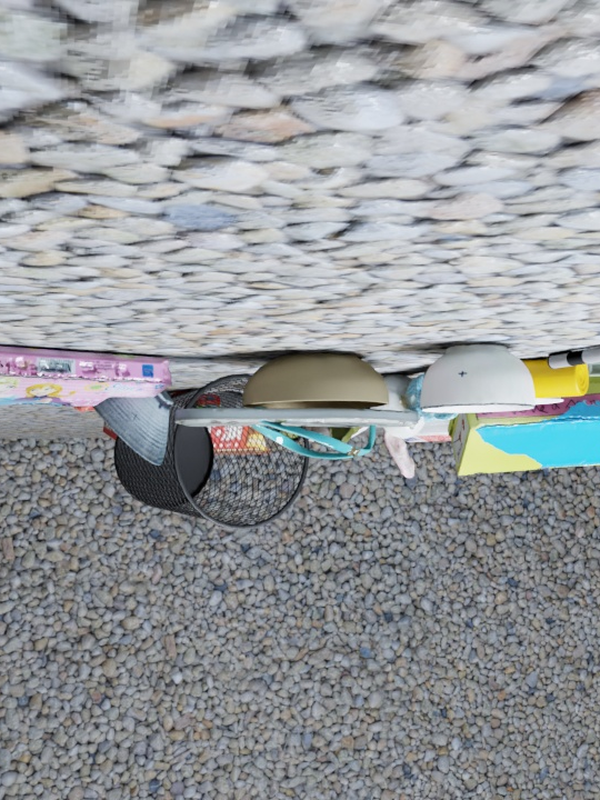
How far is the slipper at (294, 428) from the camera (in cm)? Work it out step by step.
Opposite edges: (175, 423), (417, 423)
Physical size across the line of sight ~ 25.2 cm
Size in the image = 417 - 175 = 242 px
Focal length ~ 1020 px
Distance = focal length * physical size / size in the image = 1020 * 25.2 / 242 = 106.2 cm
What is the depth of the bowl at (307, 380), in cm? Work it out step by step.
Opposite edges: (244, 387), (387, 388)
Physical size across the line of sight ~ 14.8 cm
Size in the image = sqrt((387 - 244)**2 + (388 - 387)**2) = 143 px
Distance = focal length * physical size / size in the image = 1020 * 14.8 / 143 = 105.6 cm
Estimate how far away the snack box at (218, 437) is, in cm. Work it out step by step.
Opposite edges: (106, 436), (264, 437)
Physical size across the line of sight ~ 23.8 cm
Size in the image = sqrt((264 - 106)**2 + (437 - 436)**2) = 158 px
Distance = focal length * physical size / size in the image = 1020 * 23.8 / 158 = 153.6 cm
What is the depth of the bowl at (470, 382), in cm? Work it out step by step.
Opposite edges: (419, 397), (535, 392)
Physical size across the line of sight ~ 11.5 cm
Size in the image = sqrt((535 - 419)**2 + (397 - 392)**2) = 116 px
Distance = focal length * physical size / size in the image = 1020 * 11.5 / 116 = 101.1 cm
